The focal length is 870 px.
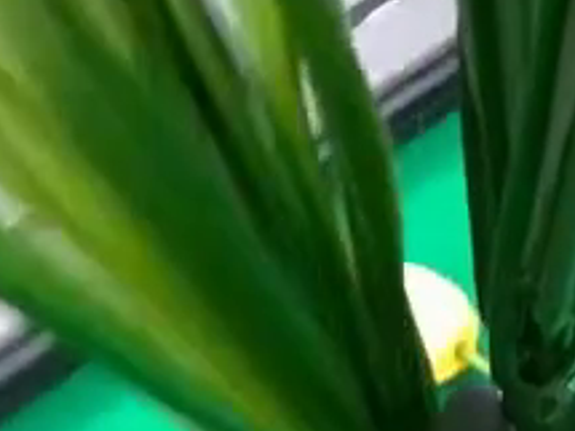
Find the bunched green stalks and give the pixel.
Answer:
(525, 370)

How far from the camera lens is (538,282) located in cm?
8.0

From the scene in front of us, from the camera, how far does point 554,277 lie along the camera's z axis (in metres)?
0.08

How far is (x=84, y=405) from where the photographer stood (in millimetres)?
303

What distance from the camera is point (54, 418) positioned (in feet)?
0.99

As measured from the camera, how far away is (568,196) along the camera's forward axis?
0.248 feet

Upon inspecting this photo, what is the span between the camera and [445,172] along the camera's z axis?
0.33 m

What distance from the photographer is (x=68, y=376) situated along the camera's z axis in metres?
0.31
